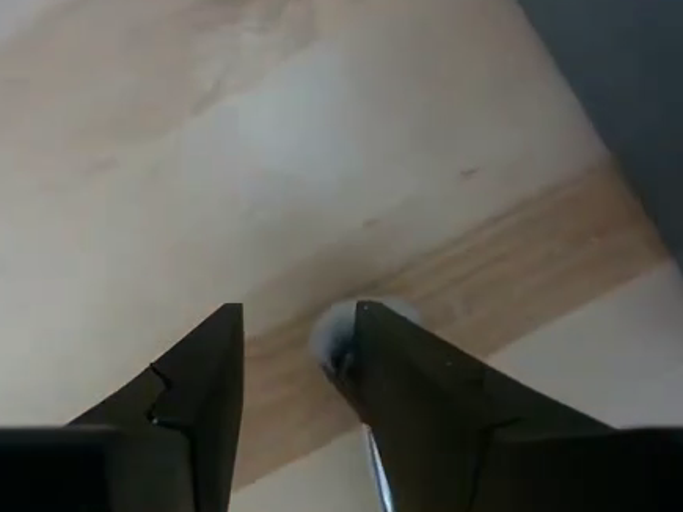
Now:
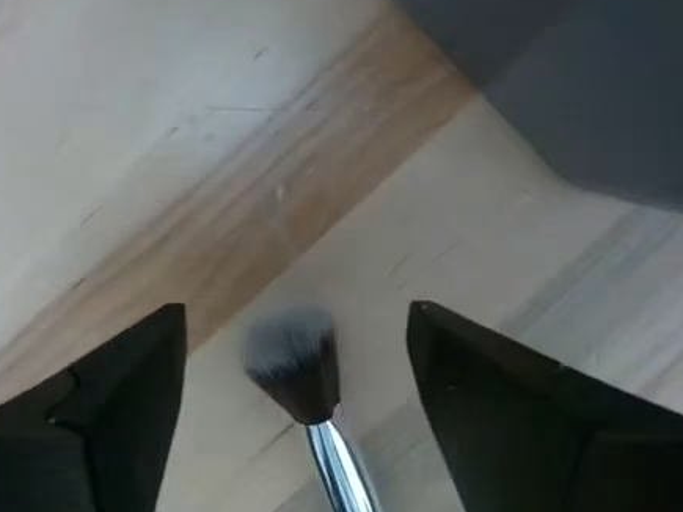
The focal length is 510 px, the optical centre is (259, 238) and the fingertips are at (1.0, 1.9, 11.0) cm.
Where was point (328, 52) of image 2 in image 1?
[536, 188]
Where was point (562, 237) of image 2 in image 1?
out of view
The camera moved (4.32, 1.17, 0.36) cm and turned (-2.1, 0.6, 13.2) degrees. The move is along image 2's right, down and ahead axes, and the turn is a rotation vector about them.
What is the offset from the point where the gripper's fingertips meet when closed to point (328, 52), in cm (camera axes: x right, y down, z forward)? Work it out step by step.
In image 1: (536, 188)
Lens distortion: small
Corrected for the turn = (536, 188) rotated by (2.1, -0.6, -13.2) degrees = (510, 108)
Parallax in x = 510 − 328 = 182 px
Pixels from centre = 510 − 259 = 251 px
Depth = (focal length × move right − pixels from centre × move ahead) ÷ parallax = (510 × 4.32 − 251 × 0.36) ÷ 182 = (2203.2 − 90.36) ÷ 182 = 2112.84 ÷ 182 = 11.6 cm
Right of the camera = (x − centre x) × depth ÷ focal length = (328 − 259) × 11.6 ÷ 510 = 1.6 cm
Down from the camera = (y − centre y) × depth ÷ focal length = (52 − 238) × 11.6 ÷ 510 = -4.2 cm
From the fingertips = (right, down, depth) − fingertips = (1.6, -4.2, 11.6) − (1.0, 1.9, 11.0) = (0.6, -6.1, 0.6) cm
Would closing now pinch that exact spot? no
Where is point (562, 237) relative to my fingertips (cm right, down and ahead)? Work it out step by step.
In image 1: out of view, so can't triangulate
Estimated depth ≈ 11.7 cm
Right of the camera = (x − centre x) × depth ÷ focal length = (562 − 259) × 11.7 ÷ 510 = 7.0 cm
Down from the camera = (y − centre y) × depth ÷ focal length = (237 − 238) × 11.7 ÷ 510 = 0.0 cm
From the fingertips = (right, down, depth) − fingertips = (7.0, 0.0, 11.7) − (1.0, 1.9, 11.0) = (6.0, -1.9, 0.7) cm
Would closing now pinch that exact spot? no
